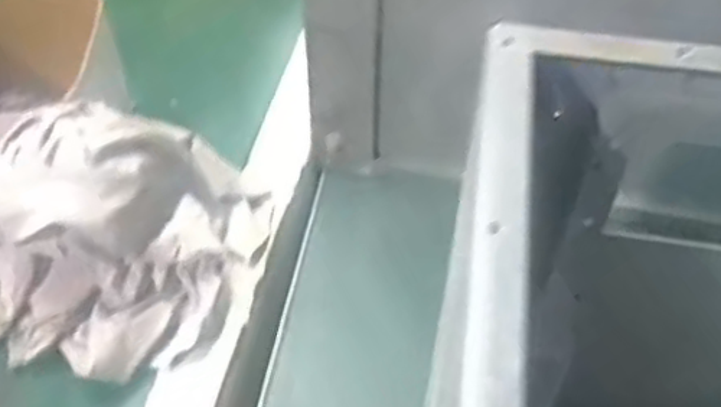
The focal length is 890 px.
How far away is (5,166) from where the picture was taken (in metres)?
0.579

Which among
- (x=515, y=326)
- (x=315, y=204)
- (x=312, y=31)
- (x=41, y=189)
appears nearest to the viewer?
(x=515, y=326)

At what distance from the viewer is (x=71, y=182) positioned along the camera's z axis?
0.554 m

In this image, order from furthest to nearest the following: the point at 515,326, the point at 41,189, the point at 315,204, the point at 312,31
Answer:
1. the point at 315,204
2. the point at 312,31
3. the point at 41,189
4. the point at 515,326

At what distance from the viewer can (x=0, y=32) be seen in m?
0.689

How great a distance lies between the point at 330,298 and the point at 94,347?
167 millimetres

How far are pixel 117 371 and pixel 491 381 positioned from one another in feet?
1.270

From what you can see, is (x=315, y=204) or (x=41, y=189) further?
(x=315, y=204)

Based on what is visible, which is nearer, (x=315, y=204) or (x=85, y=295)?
(x=85, y=295)

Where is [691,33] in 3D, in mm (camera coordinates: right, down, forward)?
(216, -110, 579)

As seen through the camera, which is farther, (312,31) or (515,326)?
(312,31)

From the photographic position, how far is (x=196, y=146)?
0.668m

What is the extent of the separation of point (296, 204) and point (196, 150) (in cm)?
8.6

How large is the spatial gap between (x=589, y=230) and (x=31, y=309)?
0.386 meters

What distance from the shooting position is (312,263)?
65.7 centimetres

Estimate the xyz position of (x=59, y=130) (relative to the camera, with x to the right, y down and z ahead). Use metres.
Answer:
(-0.195, -0.047, 0.571)

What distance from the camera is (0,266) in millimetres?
617

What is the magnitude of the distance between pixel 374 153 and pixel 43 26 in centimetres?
28.0

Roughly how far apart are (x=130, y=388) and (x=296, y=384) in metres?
0.110

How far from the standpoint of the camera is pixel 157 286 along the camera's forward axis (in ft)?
1.991

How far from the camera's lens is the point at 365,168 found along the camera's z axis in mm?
706

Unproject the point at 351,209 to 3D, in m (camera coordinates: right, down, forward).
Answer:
(-0.007, 0.005, 0.687)

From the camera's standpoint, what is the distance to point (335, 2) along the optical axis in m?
0.593
